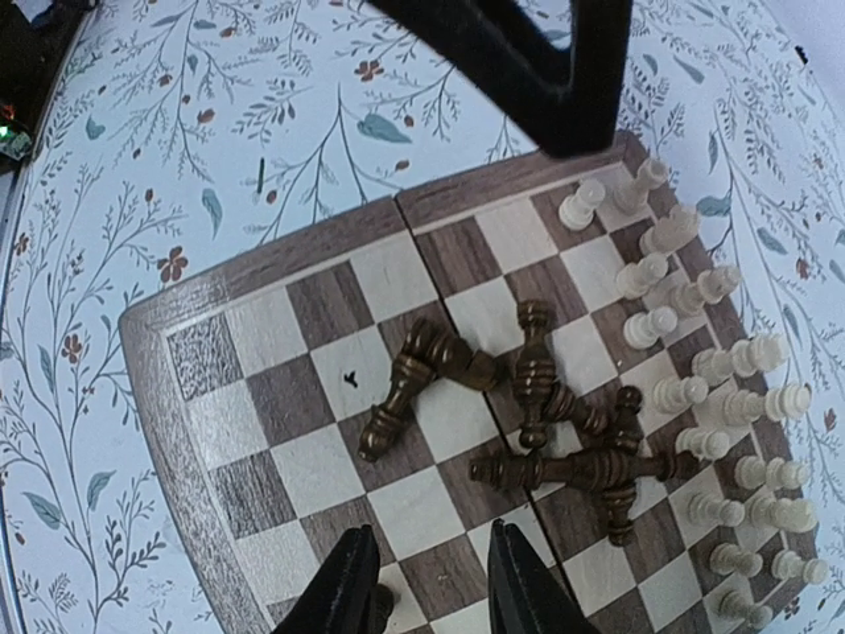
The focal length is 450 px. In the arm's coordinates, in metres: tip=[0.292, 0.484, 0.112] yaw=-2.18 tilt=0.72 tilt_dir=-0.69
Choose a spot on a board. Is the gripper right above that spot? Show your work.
Board: pixel (259, 359)
Spot straight below the gripper: (415, 501)
Gap right in the image ≈ -0.064 m
Gap up in the image ≈ 0.057 m
Image right, in the arm's axes = (cos(yaw), sin(yaw)) = (cos(-2.18), sin(-2.18)) = (-0.572, -0.820)
Image up, in the arm's axes = (-sin(yaw), cos(yaw)) = (0.820, -0.572)
Move = gap right × image right + gap up × image up = -0.064 × (-0.572, -0.820) + 0.057 × (0.820, -0.572) = (0.083, 0.020) m
Target = tip + move = (0.292, 0.484) + (0.083, 0.020) = (0.375, 0.504) m
Length of the move = √(0.083² + 0.020²) = 0.085 m
Lined up (within 0.02 m)? 0.085 ≥ 0.02, so no
